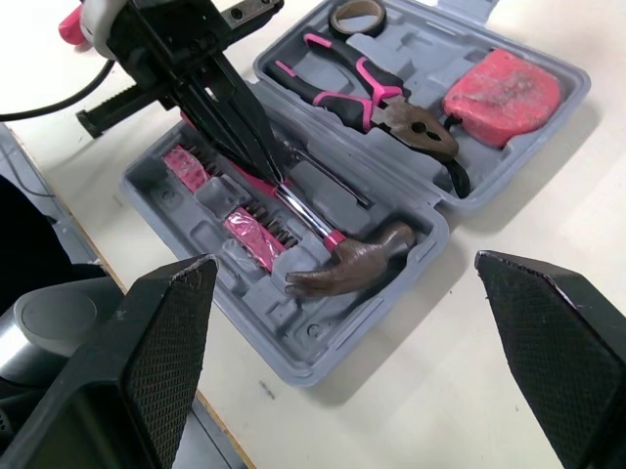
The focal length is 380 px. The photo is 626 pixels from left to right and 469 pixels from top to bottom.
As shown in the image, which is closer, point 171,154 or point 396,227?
point 396,227

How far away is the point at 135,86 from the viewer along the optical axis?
19.3 cm

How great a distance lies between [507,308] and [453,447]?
0.12 m

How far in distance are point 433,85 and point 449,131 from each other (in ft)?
0.12

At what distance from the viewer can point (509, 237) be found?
0.20m

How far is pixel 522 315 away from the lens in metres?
0.08

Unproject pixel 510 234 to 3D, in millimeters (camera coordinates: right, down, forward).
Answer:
(108, -1, 206)

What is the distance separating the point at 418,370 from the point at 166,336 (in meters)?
0.15

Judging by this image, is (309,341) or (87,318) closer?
(309,341)

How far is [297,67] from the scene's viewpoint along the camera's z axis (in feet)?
0.95

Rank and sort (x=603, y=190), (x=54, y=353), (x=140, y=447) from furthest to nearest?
1. (x=54, y=353)
2. (x=603, y=190)
3. (x=140, y=447)

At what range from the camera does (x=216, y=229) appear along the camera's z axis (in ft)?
0.80

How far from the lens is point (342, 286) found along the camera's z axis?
0.20m

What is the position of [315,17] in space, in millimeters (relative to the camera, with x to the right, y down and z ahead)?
(3, -172, 298)

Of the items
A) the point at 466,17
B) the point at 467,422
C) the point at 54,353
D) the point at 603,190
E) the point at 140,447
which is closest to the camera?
the point at 140,447

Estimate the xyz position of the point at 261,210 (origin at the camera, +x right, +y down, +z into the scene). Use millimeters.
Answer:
(-32, -16, 240)

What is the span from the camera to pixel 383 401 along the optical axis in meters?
0.19

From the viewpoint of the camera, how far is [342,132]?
24.5cm

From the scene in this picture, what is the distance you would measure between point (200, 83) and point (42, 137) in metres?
0.23

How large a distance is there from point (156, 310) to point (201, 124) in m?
0.15

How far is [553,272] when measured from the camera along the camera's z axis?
75mm

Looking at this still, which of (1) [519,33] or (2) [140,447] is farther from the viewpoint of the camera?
(1) [519,33]

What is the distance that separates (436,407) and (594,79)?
22.2 cm
